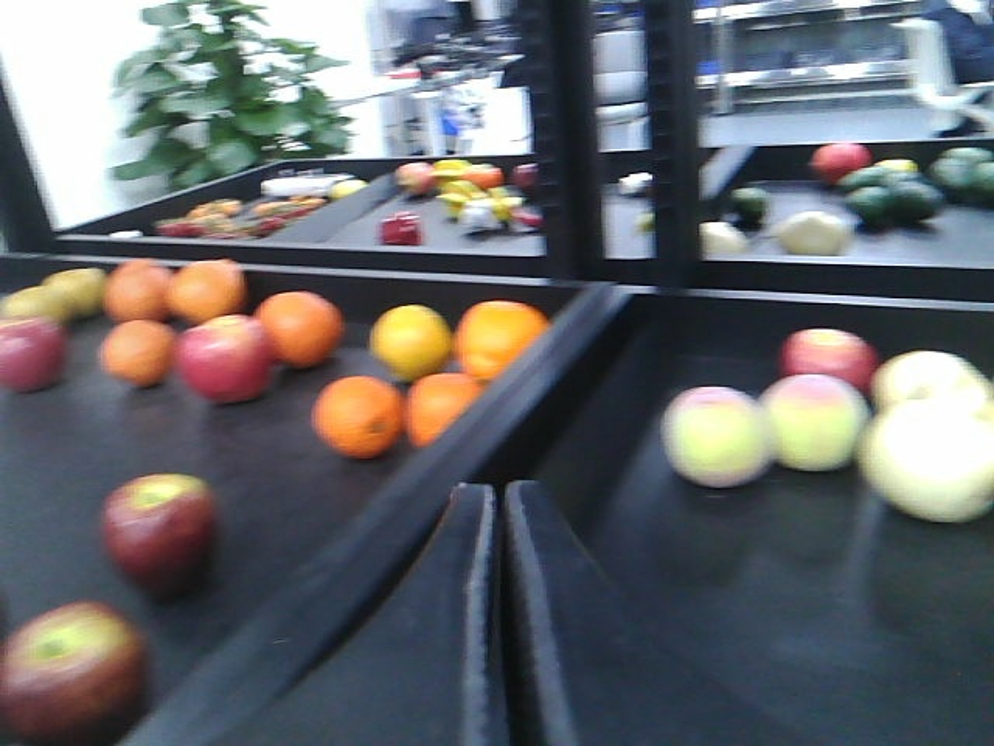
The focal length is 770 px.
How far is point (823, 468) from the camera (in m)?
0.596
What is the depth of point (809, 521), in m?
0.554
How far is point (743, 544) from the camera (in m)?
0.539
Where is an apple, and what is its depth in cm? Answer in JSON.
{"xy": [225, 358], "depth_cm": 80.0}
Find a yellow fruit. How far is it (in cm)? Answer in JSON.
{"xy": [409, 338], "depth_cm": 80.1}
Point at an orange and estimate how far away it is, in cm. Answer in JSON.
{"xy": [302, 322], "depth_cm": 87.0}
